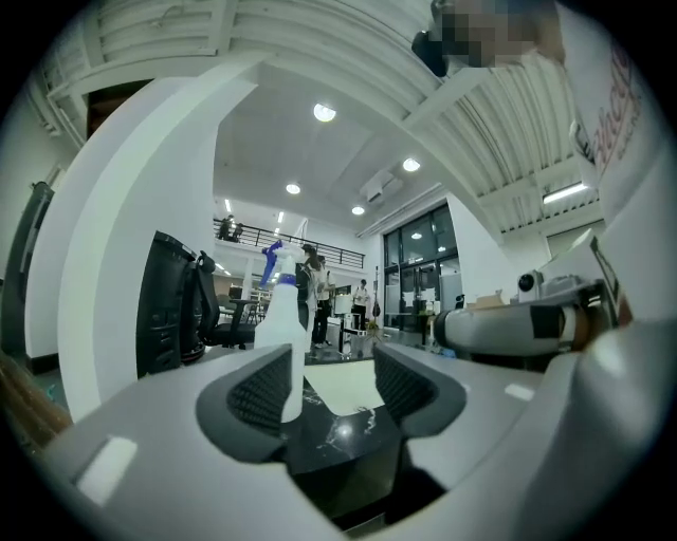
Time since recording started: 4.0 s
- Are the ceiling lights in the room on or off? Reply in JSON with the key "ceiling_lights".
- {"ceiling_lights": "on"}
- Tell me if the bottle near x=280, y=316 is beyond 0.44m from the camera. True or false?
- false
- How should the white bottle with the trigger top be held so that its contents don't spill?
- Upright, gripped gently around the body
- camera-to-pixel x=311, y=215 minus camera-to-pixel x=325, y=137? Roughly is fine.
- approx. 3.1m
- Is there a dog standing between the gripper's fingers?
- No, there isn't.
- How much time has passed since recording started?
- 4.0 s have passed since recording started.
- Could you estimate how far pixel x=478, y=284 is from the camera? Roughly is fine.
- approx. 3.2m
